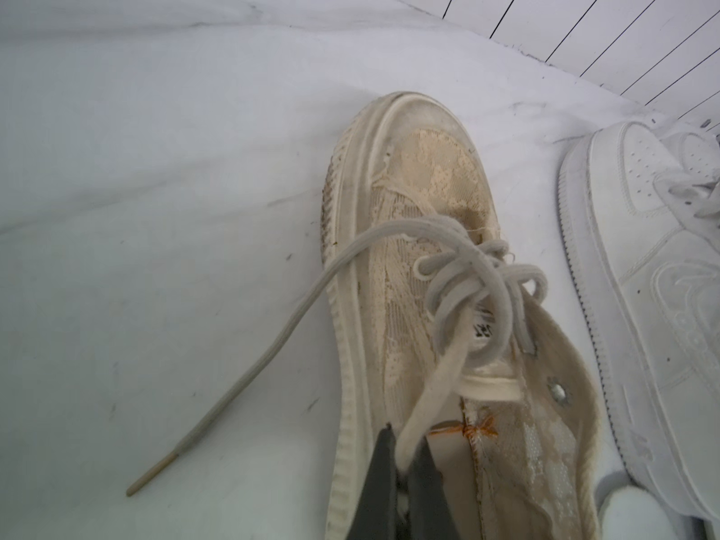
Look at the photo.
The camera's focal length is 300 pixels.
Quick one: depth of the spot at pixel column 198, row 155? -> About 16.2cm.
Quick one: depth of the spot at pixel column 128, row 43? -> About 16.8cm.
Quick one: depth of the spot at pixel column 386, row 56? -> About 22.3cm.
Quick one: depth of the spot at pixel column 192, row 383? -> About 13.5cm.
